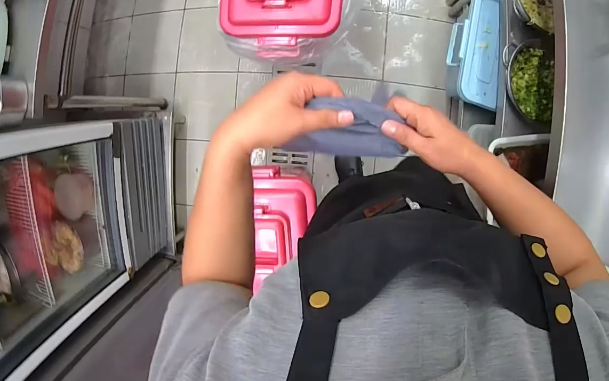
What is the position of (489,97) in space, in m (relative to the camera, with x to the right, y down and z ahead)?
(0.541, -0.276, 0.830)

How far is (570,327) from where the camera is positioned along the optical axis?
162 mm

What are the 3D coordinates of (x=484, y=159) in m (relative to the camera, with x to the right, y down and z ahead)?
(0.212, -0.037, 0.347)

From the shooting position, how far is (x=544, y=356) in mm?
153

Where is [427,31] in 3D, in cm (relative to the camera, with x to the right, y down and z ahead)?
(49.8, -66.1, 117.2)

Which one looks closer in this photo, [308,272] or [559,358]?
[559,358]

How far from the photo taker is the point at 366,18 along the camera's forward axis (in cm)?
120.4

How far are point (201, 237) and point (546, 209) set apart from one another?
0.40m

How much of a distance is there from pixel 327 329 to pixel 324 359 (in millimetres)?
25

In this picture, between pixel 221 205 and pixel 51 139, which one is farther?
pixel 51 139

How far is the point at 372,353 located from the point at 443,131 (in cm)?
26.7

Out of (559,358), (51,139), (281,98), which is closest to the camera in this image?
(559,358)

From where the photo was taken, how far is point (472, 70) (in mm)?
821

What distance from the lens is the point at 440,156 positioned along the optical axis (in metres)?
0.35

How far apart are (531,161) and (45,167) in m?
1.49

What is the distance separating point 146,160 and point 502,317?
3.833 ft

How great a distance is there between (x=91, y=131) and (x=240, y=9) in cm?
55.6

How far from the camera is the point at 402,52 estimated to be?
3.968ft

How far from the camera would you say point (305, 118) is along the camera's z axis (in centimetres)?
32.3

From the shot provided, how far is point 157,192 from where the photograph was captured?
118.5cm

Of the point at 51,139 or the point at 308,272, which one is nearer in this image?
the point at 308,272

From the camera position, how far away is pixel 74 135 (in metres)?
0.77

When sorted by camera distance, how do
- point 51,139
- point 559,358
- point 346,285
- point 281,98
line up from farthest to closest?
point 51,139, point 281,98, point 346,285, point 559,358
